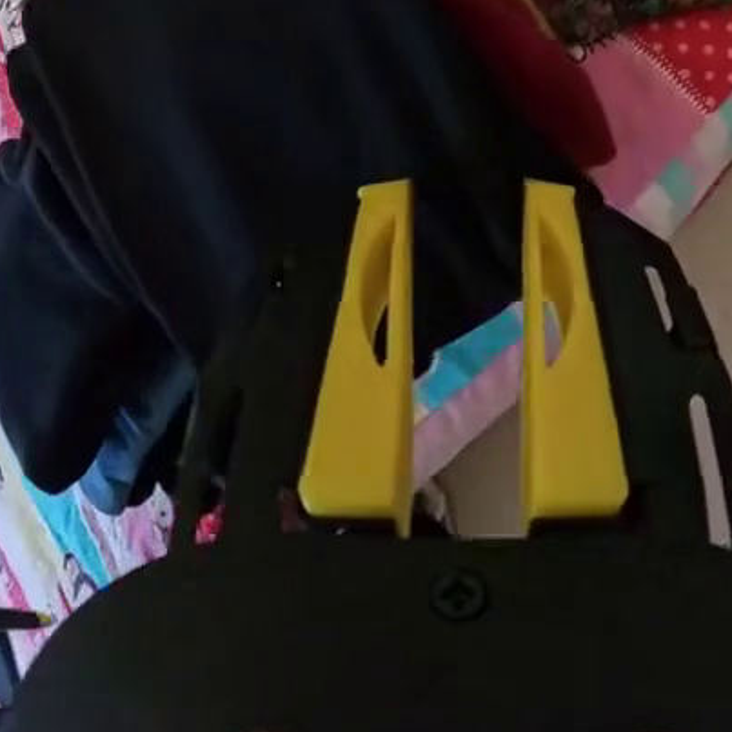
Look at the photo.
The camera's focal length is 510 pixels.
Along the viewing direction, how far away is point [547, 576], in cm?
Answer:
5 cm
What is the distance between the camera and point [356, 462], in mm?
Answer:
73 mm
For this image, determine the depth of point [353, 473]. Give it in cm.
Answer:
7 cm
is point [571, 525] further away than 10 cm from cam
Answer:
No
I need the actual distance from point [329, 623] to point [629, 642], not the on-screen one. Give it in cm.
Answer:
3 cm
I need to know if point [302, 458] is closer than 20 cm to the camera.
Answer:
Yes
